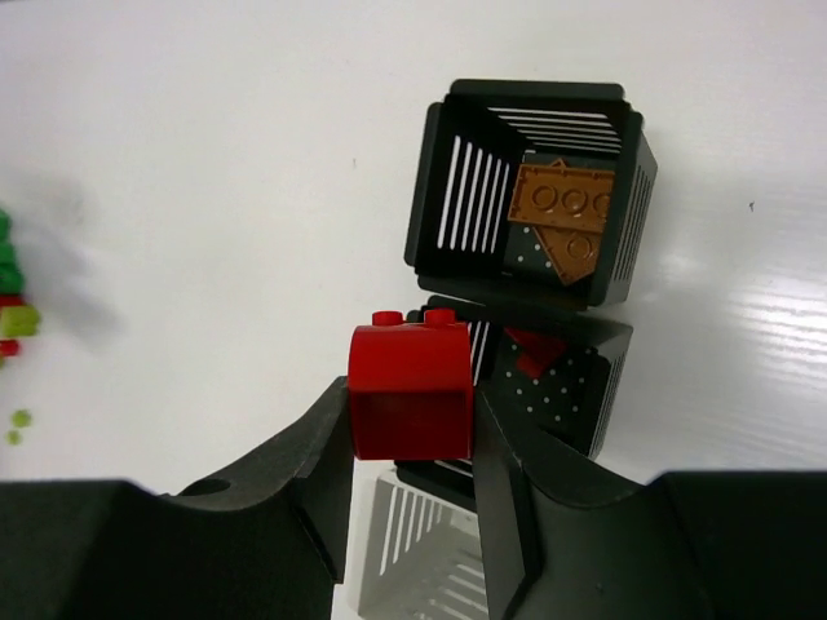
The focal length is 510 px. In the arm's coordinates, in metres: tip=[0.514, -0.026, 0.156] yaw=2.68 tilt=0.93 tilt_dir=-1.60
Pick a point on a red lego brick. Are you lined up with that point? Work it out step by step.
Red lego brick: at (408, 368)
Going straight down, the gripper lands at: (413, 390)
Error right in the picture: about 0.007 m
Error up in the picture: about 0.009 m
Picture right, in the arm's axes = (cos(yaw), sin(yaw)) = (cos(2.68), sin(2.68)) = (-0.895, 0.445)
Picture up, in the arm's axes = (-sin(yaw), cos(yaw)) = (-0.445, -0.895)
Move = error right * picture right + error up * picture up = 0.007 * (-0.895, 0.445) + 0.009 * (-0.445, -0.895) = (-0.010, -0.005) m
Target = tip + move = (0.514, -0.026) + (-0.010, -0.005) = (0.504, -0.031) m
Distance to move = sqrt((-0.010)^2 + (-0.005)^2) = 0.011 m
Lined up (within 0.02 m)? 0.011 < 0.02, so yes
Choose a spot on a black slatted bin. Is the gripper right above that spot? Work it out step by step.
Black slatted bin: at (492, 125)
Going straight down, the gripper lands at: (413, 390)
Error right in the picture: about -0.015 m (measured in the arm's xy plane; from this camera angle, the point appears right of the landing spot)
Error up in the picture: about 0.108 m
Picture right, in the arm's axes = (cos(yaw), sin(yaw)) = (cos(2.68), sin(2.68)) = (-0.895, 0.445)
Picture up, in the arm's axes = (-sin(yaw), cos(yaw)) = (-0.445, -0.895)
Move = error right * picture right + error up * picture up = -0.015 * (-0.895, 0.445) + 0.108 * (-0.445, -0.895) = (-0.035, -0.103) m
Target = tip + move = (0.514, -0.026) + (-0.035, -0.103) = (0.479, -0.129) m
Distance to move = sqrt((-0.035)^2 + (-0.103)^2) = 0.109 m
Lined up (within 0.02 m)? 0.109 >= 0.02, so no
